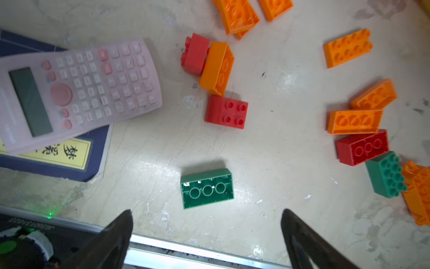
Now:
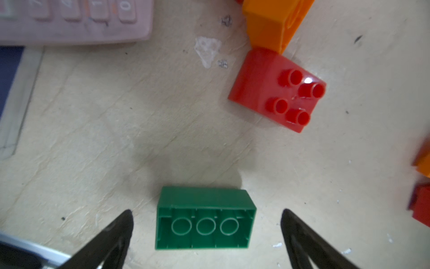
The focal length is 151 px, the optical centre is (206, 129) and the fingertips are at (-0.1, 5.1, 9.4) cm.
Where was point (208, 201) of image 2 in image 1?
[206, 176]
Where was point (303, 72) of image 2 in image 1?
[233, 101]
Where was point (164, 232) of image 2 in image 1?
[186, 198]
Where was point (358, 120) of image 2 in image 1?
[280, 113]
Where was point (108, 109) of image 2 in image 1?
[146, 142]
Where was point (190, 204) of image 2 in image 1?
[196, 179]
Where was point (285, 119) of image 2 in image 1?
[233, 124]
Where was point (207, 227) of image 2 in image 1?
[208, 191]
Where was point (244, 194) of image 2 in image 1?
[226, 170]
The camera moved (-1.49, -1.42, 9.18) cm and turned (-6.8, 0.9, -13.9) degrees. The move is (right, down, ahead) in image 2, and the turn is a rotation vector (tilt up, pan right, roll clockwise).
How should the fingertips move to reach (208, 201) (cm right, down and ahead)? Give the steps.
Same point in image 1: (206, 176)
Lens distortion: small
With the camera's turn undone = (206, 176) rotated by (6.8, -0.9, 13.9) degrees = (195, 156)
Shift in y = 156 - 201 = -45 px
Pixels from centre = 156 - 129 = 27 px
Depth = (focal length * move down - pixels from centre * move ahead) / shift = (151 * (-1.42) - 27 * 9.18) / (-45) = (-214.42 - 247.86) / (-45) = -462.28 / (-45) = 10.3 cm
Right of the camera ~ 0.2 cm
Down from the camera ~ 4.6 cm
Offset = (right, down, depth) - fingertips = (0.2, 4.6, 10.3) - (-0.1, 5.1, 9.4) = (0.3, -0.5, 0.9) cm
Would the fingertips close on that exact spot? maybe
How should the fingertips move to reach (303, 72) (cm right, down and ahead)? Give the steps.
Same point in image 1: (233, 101)
Lens distortion: small
With the camera's turn undone = (233, 101) rotated by (6.8, -0.9, 13.9) degrees = (240, 90)
Shift in x = 240 - 303 = -63 px
Pixels from centre = 240 - 206 = 34 px
Depth = (focal length * move right - pixels from centre * move ahead) / shift = (151 * (-1.49) - 34 * 9.18) / (-63) = (-224.99 - 312.12) / (-63) = -537.11 / (-63) = 8.5 cm
Right of the camera = (x - centre x) * depth / focal length = (303 - 206) * 8.5 / 151 = 5.5 cm
Down from the camera = (y - centre y) * depth / focal length = (72 - 129) * 8.5 / 151 = -3.2 cm
Offset = (right, down, depth) - fingertips = (5.5, -3.2, 8.5) - (-0.1, 5.1, 9.4) = (5.6, -8.3, -0.9) cm
Would the fingertips close on that exact spot? no
